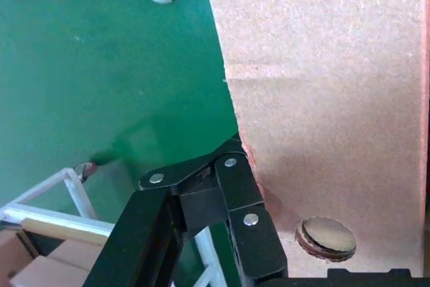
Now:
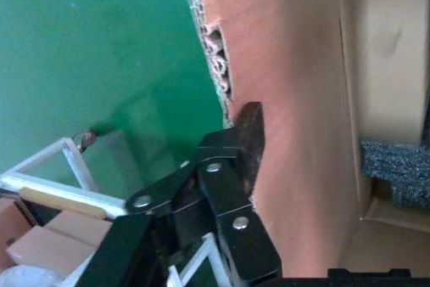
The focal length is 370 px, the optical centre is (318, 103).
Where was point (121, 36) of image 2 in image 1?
[123, 67]
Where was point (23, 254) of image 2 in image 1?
[26, 284]
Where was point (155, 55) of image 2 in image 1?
[156, 84]
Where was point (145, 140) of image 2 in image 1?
[145, 168]
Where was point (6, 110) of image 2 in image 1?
[5, 143]
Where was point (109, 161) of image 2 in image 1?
[109, 190]
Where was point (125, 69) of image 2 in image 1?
[126, 98]
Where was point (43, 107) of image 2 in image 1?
[43, 138]
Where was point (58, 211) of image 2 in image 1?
[61, 240]
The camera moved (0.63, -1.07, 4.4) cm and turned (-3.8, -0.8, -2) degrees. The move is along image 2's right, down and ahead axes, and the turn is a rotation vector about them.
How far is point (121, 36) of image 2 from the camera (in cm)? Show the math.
In image 1: (123, 67)
Lens distortion: small
Corrected for the turn = (123, 67) rotated by (3.8, 0.8, 2) degrees = (130, 36)
Shift in x = 130 - 121 = 9 px, too small to triangulate
Depth by eye ≈ 128.0 cm
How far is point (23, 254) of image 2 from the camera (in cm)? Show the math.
In image 1: (26, 284)
Lens distortion: too large to triangulate
Depth by eye ≈ 104.0 cm
